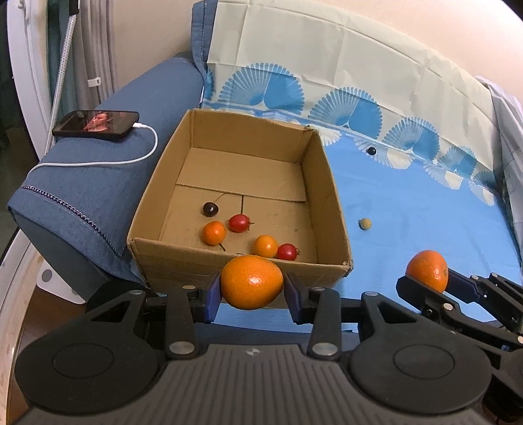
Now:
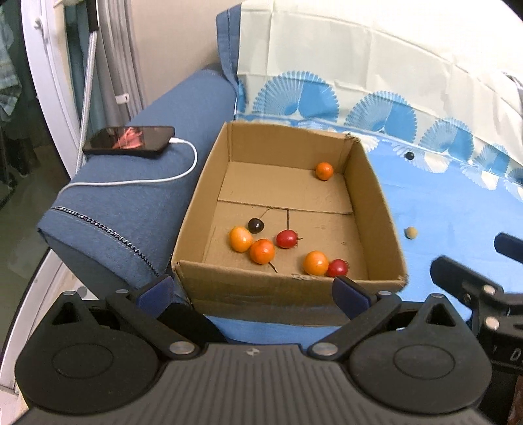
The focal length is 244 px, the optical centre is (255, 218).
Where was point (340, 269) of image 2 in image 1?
[289, 253]
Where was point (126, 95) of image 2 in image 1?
[98, 79]
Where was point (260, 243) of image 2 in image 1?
[212, 224]
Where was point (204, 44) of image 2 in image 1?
[178, 32]
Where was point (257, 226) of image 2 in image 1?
[211, 209]
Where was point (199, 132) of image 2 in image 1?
[163, 118]
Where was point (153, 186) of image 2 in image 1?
[114, 168]
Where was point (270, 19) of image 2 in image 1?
[245, 11]
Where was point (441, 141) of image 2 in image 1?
[406, 139]
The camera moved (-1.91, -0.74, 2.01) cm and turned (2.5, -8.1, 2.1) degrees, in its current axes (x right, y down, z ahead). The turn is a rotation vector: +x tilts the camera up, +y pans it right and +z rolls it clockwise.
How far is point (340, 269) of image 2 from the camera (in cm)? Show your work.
Match in image 1: (289, 253)
Lens distortion: too large to triangulate
Depth ≈ 34.1 cm
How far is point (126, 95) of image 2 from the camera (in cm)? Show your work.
Match in image 1: (98, 79)
Lens distortion: too large to triangulate
Depth ≈ 67.1 cm
